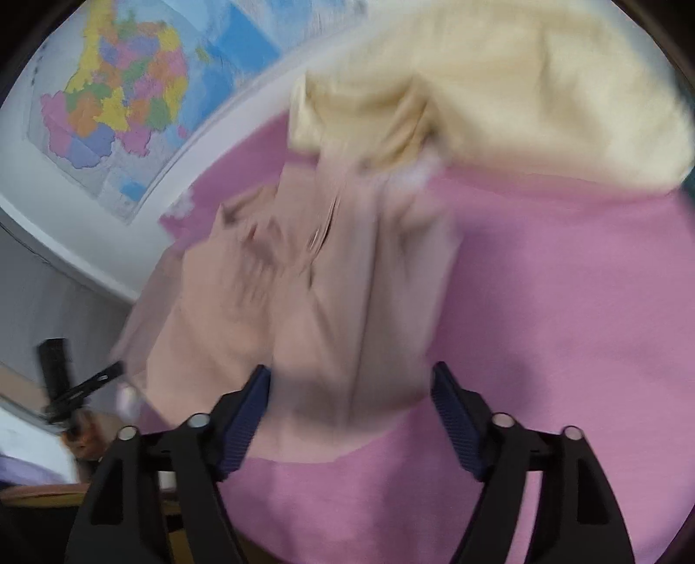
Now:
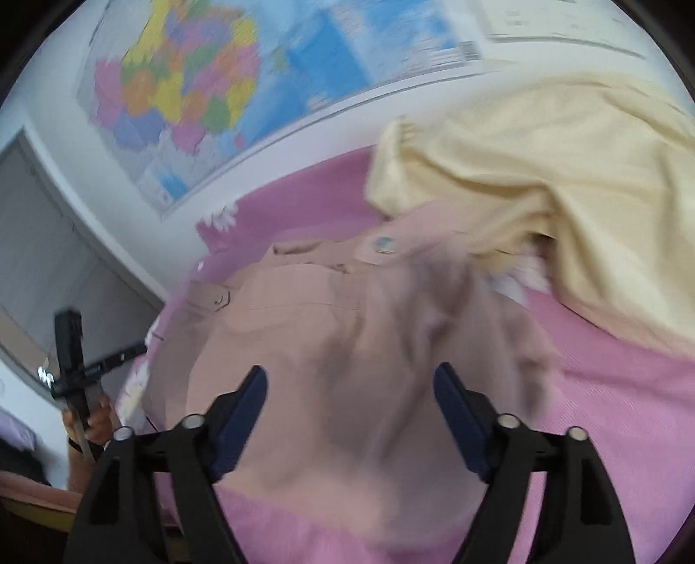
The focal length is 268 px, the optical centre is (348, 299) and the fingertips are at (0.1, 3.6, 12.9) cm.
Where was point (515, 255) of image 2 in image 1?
[416, 153]
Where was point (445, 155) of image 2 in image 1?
[343, 89]
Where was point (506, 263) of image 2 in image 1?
[409, 161]
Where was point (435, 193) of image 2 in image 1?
[339, 120]
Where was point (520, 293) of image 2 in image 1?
[425, 178]
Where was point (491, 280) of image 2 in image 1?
[400, 177]
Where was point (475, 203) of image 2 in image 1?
[374, 120]
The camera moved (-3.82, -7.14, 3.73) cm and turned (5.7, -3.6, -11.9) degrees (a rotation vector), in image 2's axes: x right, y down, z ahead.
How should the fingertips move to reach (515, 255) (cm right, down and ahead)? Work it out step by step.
Match in image 1: (416, 153)
Lens distortion: too large to triangulate
Estimated depth ~ 20.8 cm
Right of the camera ~ 15.2 cm
Down from the camera ~ -4.0 cm
From the fingertips = (right, down, depth) - fingertips = (15.2, -4.0, 20.8) - (0.1, 3.6, 12.9) = (15.1, -7.6, 7.9) cm
If I closed now, would that point be between the fingertips? no
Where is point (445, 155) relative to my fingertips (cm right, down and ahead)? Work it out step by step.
Match in image 1: (343, 89)
Lens distortion: too large to triangulate
Estimated depth ~ 22.2 cm
Right of the camera ~ 9.5 cm
Down from the camera ~ -14.1 cm
From the fingertips = (right, down, depth) - fingertips = (9.5, -14.1, 22.2) - (0.1, 3.6, 12.9) = (9.4, -17.7, 9.3) cm
If I closed now, would that point be between the fingertips? no
